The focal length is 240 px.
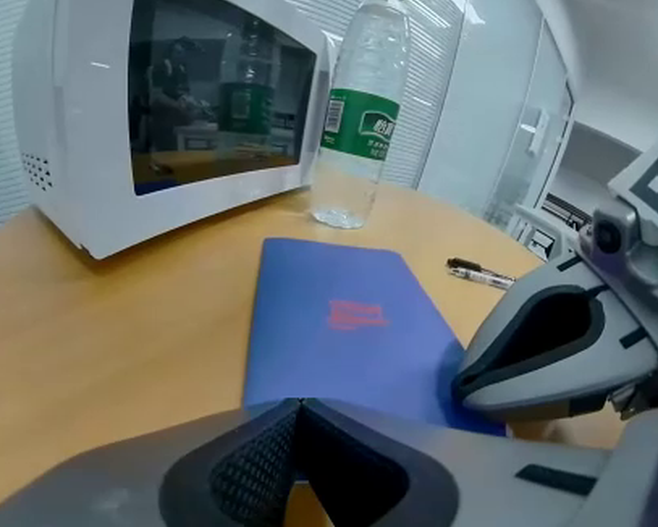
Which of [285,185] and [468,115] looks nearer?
[285,185]

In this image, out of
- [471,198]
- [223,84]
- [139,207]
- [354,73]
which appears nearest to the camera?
[139,207]

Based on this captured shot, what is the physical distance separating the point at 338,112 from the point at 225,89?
0.409 ft

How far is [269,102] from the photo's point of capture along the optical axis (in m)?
0.244

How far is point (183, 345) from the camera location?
118 mm

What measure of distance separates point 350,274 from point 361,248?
0.197 ft

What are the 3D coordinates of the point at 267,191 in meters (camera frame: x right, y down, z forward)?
(-0.079, -0.096, 0.308)

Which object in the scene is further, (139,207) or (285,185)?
(285,185)

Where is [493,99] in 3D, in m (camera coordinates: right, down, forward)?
(1.098, -1.069, 1.318)

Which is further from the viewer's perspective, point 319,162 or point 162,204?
point 319,162

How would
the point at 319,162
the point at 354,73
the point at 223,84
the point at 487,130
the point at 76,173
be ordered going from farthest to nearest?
the point at 487,130 > the point at 319,162 > the point at 354,73 > the point at 223,84 > the point at 76,173

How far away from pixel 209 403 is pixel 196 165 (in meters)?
0.190

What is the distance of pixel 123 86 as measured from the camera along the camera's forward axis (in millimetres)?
103

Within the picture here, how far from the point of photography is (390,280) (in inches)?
9.05

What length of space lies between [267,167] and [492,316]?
0.278m

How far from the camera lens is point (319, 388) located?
119 mm

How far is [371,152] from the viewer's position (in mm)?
272

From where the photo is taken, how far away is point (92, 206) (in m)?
0.114

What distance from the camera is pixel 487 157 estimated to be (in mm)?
1598

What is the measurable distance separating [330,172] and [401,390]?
0.244m

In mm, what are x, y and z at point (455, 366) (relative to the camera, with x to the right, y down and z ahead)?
(89, 70, 155)

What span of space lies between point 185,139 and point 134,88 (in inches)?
2.33

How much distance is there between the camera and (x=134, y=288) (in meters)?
0.142
